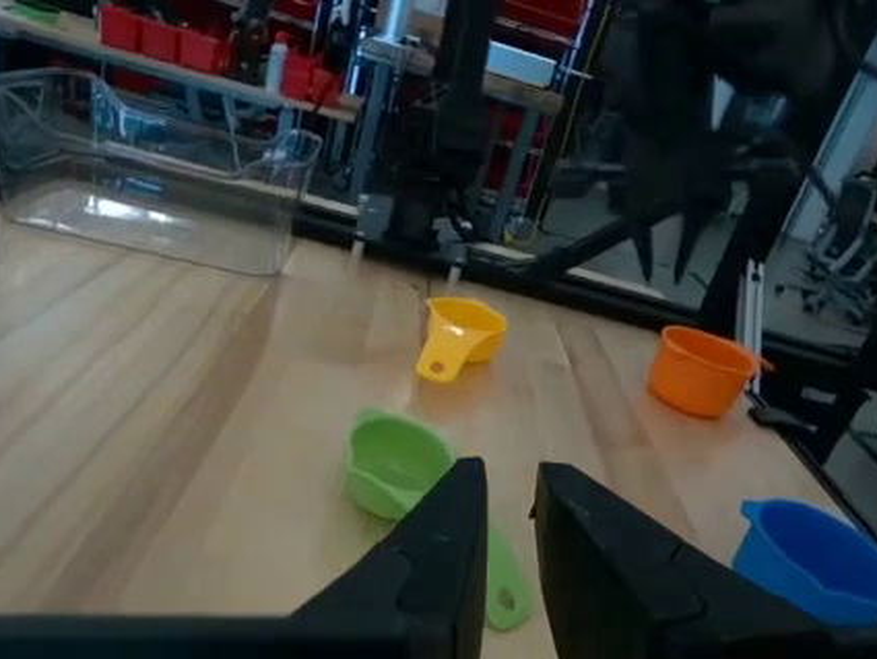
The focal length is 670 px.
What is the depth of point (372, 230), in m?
0.736
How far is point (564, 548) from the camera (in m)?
0.087
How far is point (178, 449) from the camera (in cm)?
35.5
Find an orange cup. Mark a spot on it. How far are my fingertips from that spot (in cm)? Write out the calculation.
Where the fingertips would meet: at (522, 496), depth ≈ 11.0 cm
Orange cup: at (700, 370), depth ≈ 58.1 cm
Ahead = object depth - fingertip depth = 58.1 - 11.0 = 47.1 cm
Right of the fingertips ≈ 19.9 cm
Down from the fingertips ≈ -2.7 cm
Total distance = sqrt(ahead^2 + right^2 + down^2) = sqrt(47.1^2 + 19.9^2 + (-2.7)^2) = 51.2 cm
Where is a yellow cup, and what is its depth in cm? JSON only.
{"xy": [467, 327], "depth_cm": 52.4}
